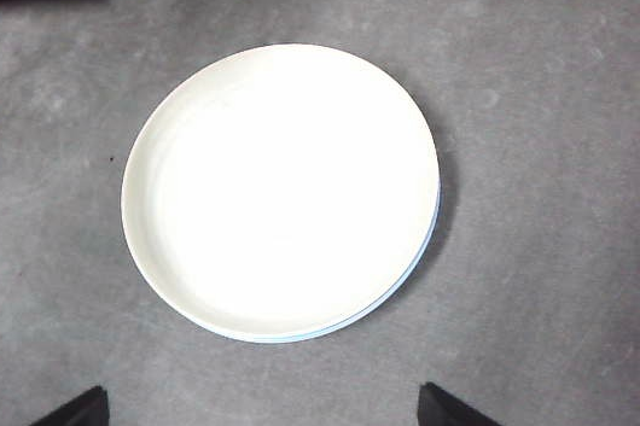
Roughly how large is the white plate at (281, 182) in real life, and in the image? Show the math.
Real size: about 21.1 cm
Edges: (122, 193), (437, 193)
Size in the image = 437 - 122 = 315 px
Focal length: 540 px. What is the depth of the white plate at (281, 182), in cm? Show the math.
Distance from the camera = focal length * real size / size in the image = 540 * 21.1 / 315 = 36.2 cm
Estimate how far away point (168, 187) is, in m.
0.39
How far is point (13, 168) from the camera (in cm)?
44.2
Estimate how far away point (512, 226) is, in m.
0.34
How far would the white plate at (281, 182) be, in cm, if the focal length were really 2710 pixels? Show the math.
Distance from the camera = focal length * real size / size in the image = 2710 * 21.1 / 315 = 181.5 cm
